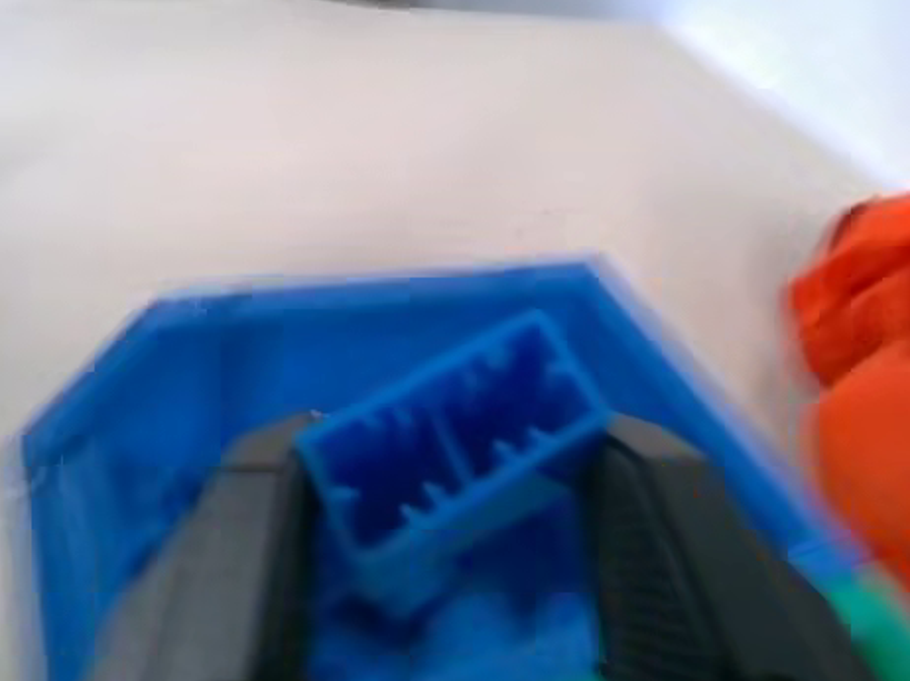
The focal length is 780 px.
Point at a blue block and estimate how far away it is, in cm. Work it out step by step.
Position in the image: (459, 449)
Edge pixels: (335, 534), (596, 391)
Size in the image = √((596 − 335)² + (534 − 391)²) = 298 px
True size ≈ 3.3 cm
Depth = focal length × true size / size in the image = 780 × 3.3 / 298 = 8.6 cm
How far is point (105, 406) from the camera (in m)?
0.194
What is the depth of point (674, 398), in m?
0.222
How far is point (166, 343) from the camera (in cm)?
19.2
